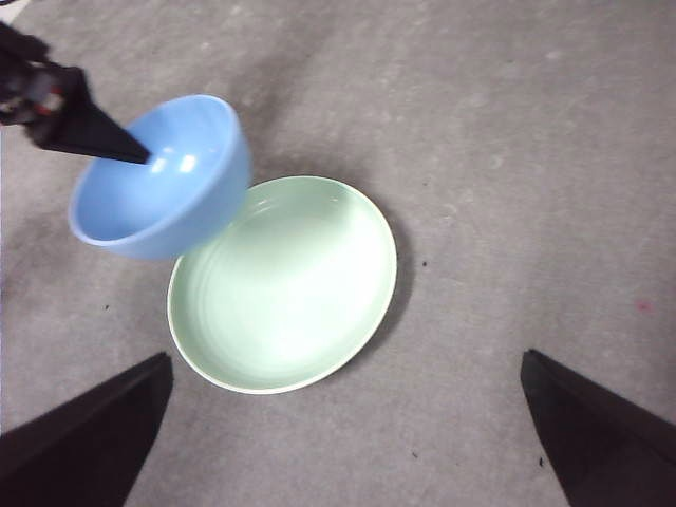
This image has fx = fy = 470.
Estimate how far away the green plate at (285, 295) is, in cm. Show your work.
Actual span ≈ 19.5 cm
Edges: (200, 373), (371, 202)
Apparent span = √((371 - 200)² + (373 - 202)²) = 242 px
Distance from the camera = focal length · actual span / apparent span = 470 · 19.5 / 242 = 37.9 cm
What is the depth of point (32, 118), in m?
0.314
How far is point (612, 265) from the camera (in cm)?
35.9
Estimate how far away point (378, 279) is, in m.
0.389
